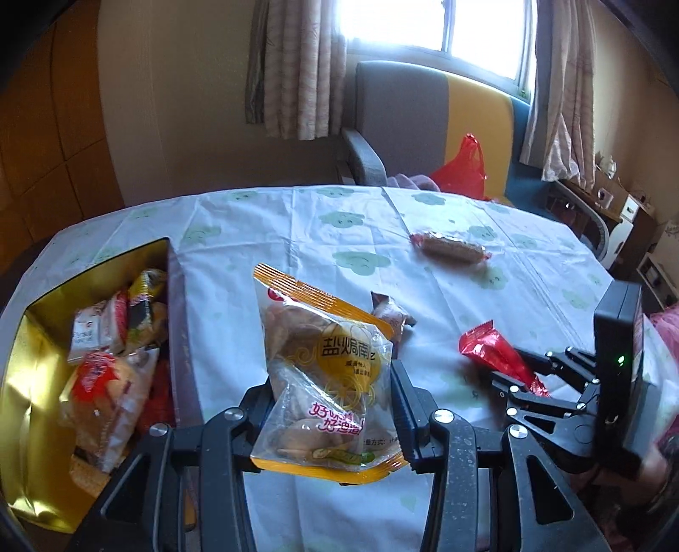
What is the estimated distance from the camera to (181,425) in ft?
0.380

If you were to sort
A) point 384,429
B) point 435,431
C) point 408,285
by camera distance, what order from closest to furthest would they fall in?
point 435,431
point 384,429
point 408,285

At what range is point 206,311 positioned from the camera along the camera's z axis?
0.241 m

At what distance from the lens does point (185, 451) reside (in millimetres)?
60

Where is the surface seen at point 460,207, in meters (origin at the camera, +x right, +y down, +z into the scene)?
(0.238, -0.170, 0.445)

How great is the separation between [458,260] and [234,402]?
320 mm

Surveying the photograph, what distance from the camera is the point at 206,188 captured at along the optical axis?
1273 millimetres

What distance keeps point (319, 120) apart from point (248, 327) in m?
0.988

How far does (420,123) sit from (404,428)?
1.147 metres

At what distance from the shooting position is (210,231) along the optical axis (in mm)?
340

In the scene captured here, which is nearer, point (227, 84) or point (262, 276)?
point (262, 276)

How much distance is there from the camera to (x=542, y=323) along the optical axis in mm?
258

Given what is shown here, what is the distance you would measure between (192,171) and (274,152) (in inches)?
19.39

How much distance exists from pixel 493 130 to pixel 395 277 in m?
1.141

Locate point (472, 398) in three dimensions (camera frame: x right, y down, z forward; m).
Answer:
(0.118, 0.090, 0.193)

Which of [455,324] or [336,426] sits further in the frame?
[455,324]

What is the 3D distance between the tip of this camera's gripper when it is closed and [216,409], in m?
0.116

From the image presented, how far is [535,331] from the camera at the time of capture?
24.8 cm

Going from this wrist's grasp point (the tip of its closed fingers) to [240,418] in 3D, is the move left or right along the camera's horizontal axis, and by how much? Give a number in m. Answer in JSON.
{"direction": "left", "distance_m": 0.030}

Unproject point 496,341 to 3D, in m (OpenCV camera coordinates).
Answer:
(0.154, 0.044, 0.216)

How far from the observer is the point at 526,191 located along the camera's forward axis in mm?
1034

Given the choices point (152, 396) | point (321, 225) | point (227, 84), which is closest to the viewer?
point (152, 396)

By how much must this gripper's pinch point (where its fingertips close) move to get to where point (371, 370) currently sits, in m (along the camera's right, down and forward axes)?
(0.014, -0.005, -0.031)

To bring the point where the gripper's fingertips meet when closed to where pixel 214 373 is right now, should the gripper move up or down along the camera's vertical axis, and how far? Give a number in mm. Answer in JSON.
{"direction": "down", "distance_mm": 31}

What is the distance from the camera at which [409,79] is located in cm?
75.3

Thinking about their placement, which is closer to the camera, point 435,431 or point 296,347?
point 435,431

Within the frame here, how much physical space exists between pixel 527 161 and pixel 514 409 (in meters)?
1.350
